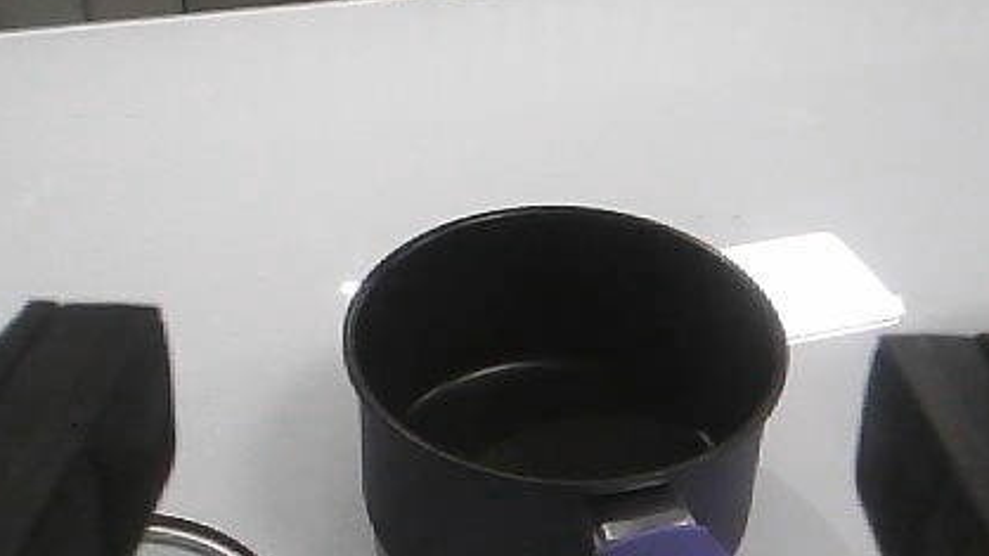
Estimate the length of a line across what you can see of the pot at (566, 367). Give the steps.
Real size ≈ 14.4 cm
Edges: (370, 514), (755, 464)
Apparent size = √((755 - 370)² + (514 - 464)²) = 388 px
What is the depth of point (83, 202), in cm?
66.9
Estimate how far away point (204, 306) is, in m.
0.585
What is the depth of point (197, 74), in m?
0.815
